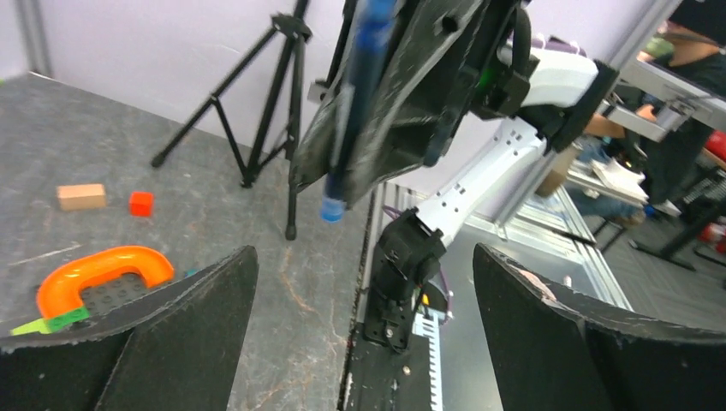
The distance between the camera and the pen at [355, 86] comes out to 0.108 m.
Comparing how far point [552, 372] and the red cube at [141, 203] are from the camera, the nearer is point [552, 372].
The wooden block at [81, 195] appears at a camera distance of 0.499 m.
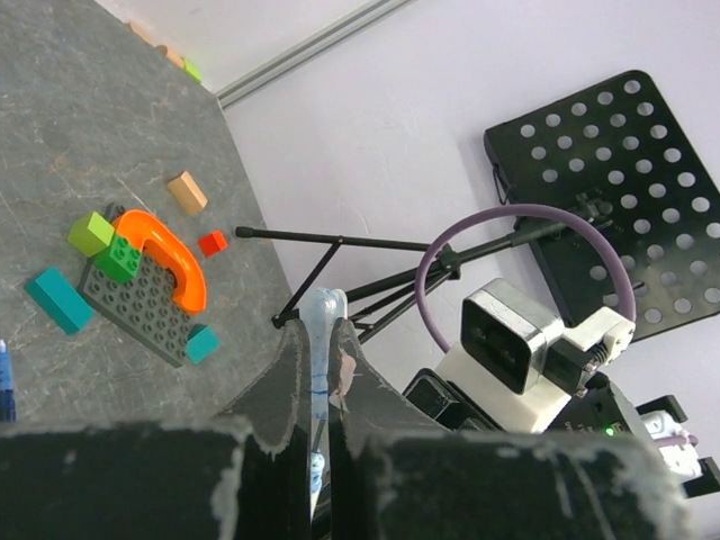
The distance between the camera and point [516, 89] comes out to 0.848 m.
Comparing how far point [390, 123] and point [73, 348] are from the camera, the nearer is point [73, 348].
Point [95, 164] appears at a camera distance of 0.479 m.
